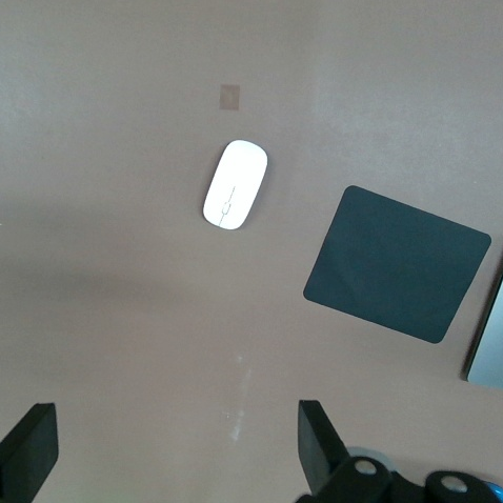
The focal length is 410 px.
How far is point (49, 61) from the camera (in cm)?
50.6
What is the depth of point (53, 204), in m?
0.542
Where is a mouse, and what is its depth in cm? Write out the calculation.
Location: (240, 170)
Endpoints: (218, 226), (251, 143)
Span in pixels = sqrt((251 - 218)**2 + (226 - 143)**2) = 89 px
True span ~ 11.2 cm
Depth = focal length * true span / span in pixels = 410 * 11.2 / 89 = 51.6 cm
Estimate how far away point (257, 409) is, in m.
0.590
